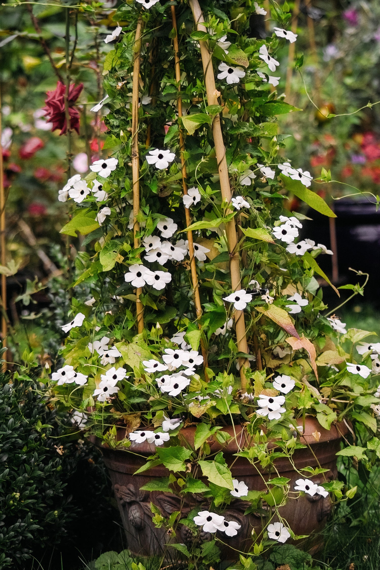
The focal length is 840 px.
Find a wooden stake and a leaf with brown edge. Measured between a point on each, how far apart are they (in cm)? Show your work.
Wooden stake: pixel (184, 191), depth ~ 127.5 cm
Leaf with brown edge: pixel (280, 318), depth ~ 121.8 cm
Difference in the image plane ~ 23.7 cm
Depth difference = 127.5 - 121.8 = 5.7 cm
Distance = sqrt(difference in the image plane**2 + depth difference**2) = sqrt(23.7**2 + 5.7**2) = 24.4 cm
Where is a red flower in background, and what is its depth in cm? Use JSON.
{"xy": [59, 108], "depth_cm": 159.3}
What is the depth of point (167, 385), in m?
1.186
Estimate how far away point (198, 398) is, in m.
1.215
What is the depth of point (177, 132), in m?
1.279
